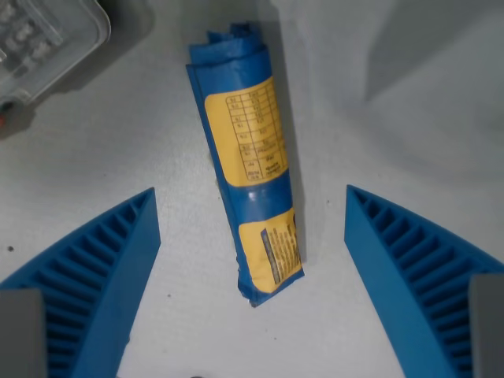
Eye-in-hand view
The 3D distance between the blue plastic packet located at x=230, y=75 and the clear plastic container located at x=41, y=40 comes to 0.09 meters.
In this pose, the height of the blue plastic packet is 0.03 meters.
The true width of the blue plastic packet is 0.04 meters.
